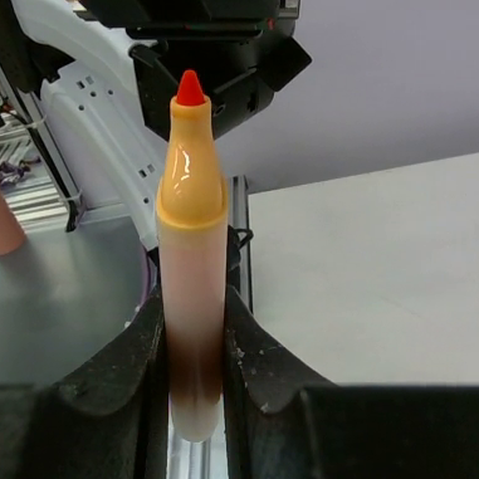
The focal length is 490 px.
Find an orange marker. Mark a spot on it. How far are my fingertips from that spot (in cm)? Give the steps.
Where the fingertips would meet: pixel (196, 301), depth ≈ 14.9 cm
Orange marker: pixel (192, 192), depth ≈ 8.9 cm
Ahead = object depth − fingertip depth = 8.9 − 14.9 = -6.0 cm
Right of the fingertips ≈ 0.0 cm
Down from the fingertips ≈ -2.8 cm
Straight-line distance = √(ahead² + right² + down²) = √((-6.0)² + 0.0² + (-2.8)²) = 6.6 cm
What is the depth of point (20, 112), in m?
0.744
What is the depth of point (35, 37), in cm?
42.2
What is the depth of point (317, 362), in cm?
50.9
